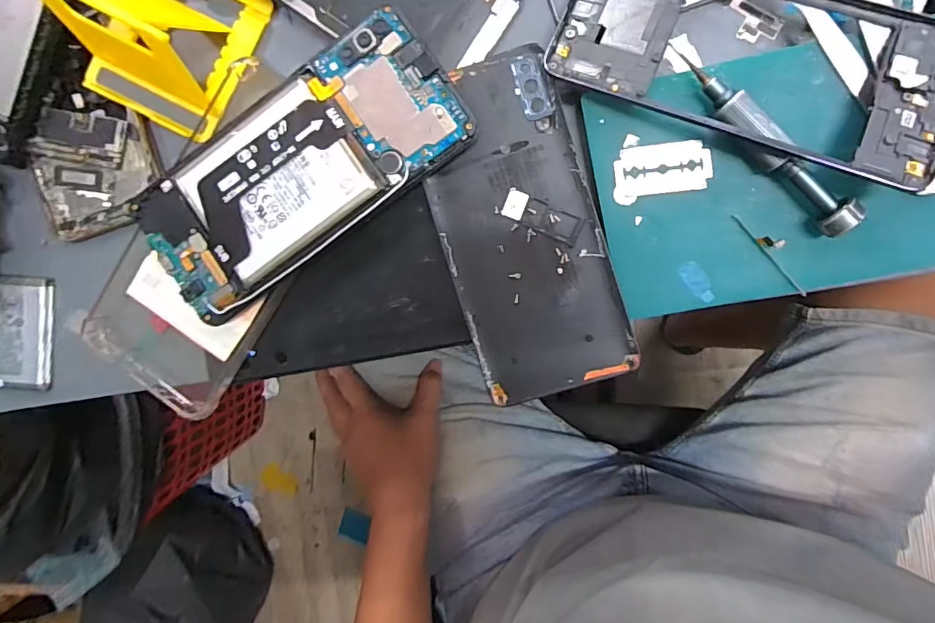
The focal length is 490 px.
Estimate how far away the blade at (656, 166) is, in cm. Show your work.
Opposite edges: (613, 171), (713, 171)
Actual size across the line of sight ≈ 4.5 cm
Size in the image = 713 − 613 = 100 px
Depth = focal length × actual size / size in the image = 490 × 4.5 / 100 = 22.1 cm
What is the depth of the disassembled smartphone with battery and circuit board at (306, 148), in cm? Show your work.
Opposite edges: (164, 269), (437, 64)
Actual size across the line of sight ≈ 15.6 cm
Size in the image = √((437 − 164)² + (269 − 64)²) = 341 px
Depth = focal length × actual size / size in the image = 490 × 15.6 / 341 = 22.4 cm
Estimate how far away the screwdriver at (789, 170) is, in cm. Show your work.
Opposite edges: (669, 46), (851, 229)
Actual size across the line of sight ≈ 11.1 cm
Size in the image = √((851 − 669)² + (229 − 46)²) = 258 px
Depth = focal length × actual size / size in the image = 490 × 11.1 / 258 = 21.1 cm
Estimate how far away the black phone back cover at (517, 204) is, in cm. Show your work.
Opposite edges: (468, 66), (571, 390)
Actual size across the line of sight ≈ 15.9 cm
Size in the image = √((571 − 468)² + (390 − 66)²) = 340 px
Depth = focal length × actual size / size in the image = 490 × 15.9 / 340 = 22.9 cm
